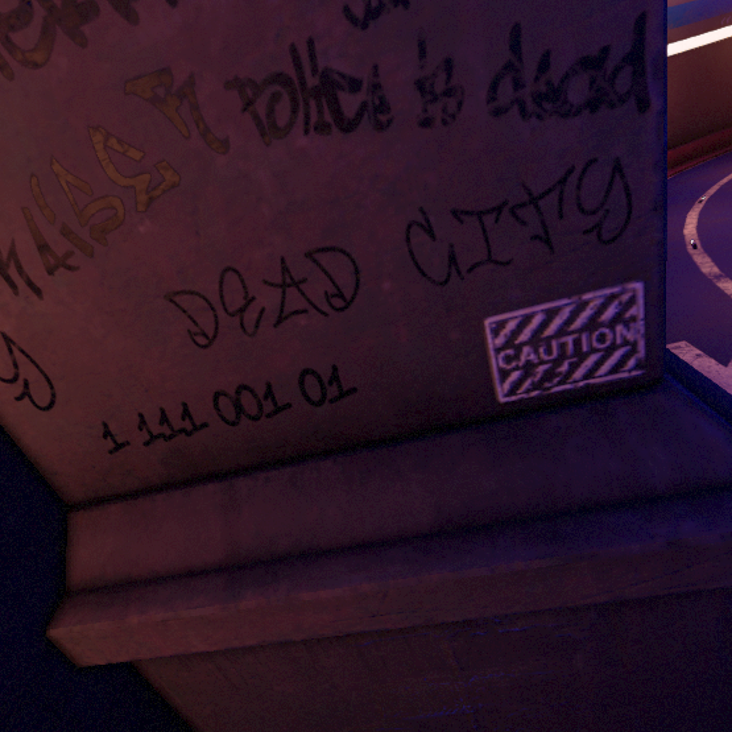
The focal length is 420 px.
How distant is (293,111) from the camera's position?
217 cm

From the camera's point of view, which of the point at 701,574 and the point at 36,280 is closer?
the point at 701,574

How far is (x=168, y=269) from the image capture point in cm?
259

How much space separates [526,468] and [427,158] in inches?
75.7

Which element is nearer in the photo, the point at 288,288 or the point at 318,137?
the point at 318,137

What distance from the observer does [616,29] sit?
1900 millimetres

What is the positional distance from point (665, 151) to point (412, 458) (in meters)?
2.21

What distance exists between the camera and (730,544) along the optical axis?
2.17 metres

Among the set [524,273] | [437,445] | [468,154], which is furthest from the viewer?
[437,445]

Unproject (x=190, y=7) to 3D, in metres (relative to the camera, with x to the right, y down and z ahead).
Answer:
(-0.80, -1.64, 2.04)

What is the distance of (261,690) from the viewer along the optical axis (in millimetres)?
3709

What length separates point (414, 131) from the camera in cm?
215

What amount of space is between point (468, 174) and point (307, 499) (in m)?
2.30

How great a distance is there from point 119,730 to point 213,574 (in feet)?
5.96

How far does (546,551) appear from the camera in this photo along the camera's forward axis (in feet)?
7.84

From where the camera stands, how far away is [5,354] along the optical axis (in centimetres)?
295

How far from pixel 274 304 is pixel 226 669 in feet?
10.6

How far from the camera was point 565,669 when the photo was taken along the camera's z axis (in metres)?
3.20

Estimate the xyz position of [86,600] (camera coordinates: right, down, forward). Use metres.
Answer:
(-2.11, 1.78, 3.21)

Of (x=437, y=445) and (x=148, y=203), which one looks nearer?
(x=148, y=203)

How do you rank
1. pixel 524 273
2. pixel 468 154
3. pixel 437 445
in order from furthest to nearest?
pixel 437 445, pixel 524 273, pixel 468 154

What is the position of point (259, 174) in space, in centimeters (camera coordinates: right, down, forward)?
(-56, -101, 231)

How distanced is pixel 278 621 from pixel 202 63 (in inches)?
128
